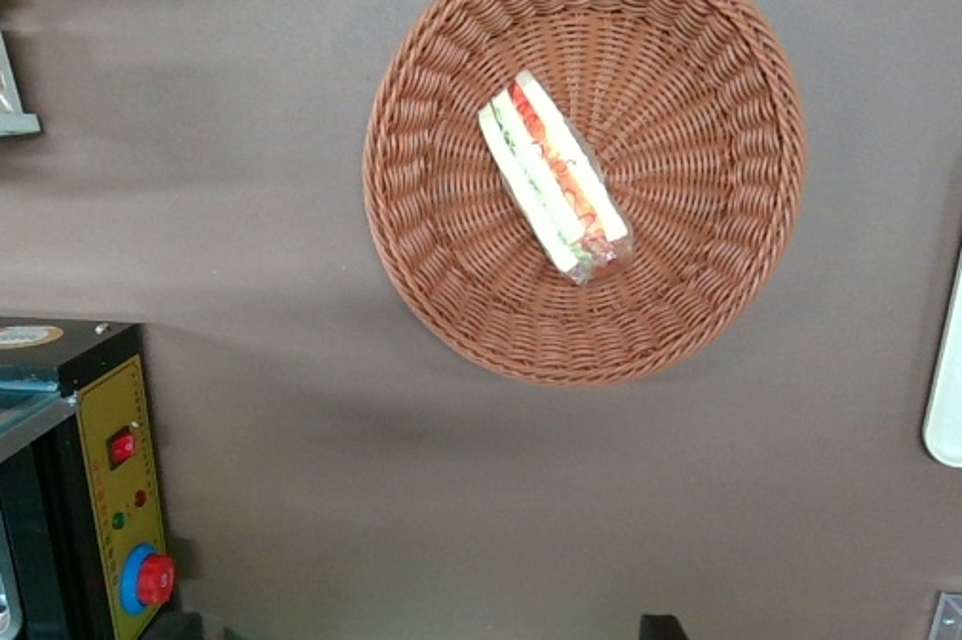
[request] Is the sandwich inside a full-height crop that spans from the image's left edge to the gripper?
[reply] no
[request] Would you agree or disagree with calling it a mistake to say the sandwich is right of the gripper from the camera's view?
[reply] disagree
